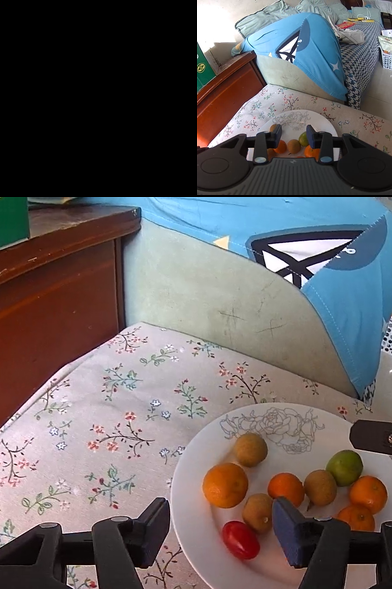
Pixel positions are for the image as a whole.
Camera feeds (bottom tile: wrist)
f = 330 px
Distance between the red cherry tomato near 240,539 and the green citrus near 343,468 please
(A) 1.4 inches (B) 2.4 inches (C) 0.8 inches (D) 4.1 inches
D
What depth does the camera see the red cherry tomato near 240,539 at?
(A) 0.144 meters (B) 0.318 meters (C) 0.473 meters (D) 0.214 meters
D
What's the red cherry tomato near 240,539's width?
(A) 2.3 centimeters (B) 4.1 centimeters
A
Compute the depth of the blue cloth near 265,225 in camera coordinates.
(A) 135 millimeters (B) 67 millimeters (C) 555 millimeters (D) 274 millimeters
D
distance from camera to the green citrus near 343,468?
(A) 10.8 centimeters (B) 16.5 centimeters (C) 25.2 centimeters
C
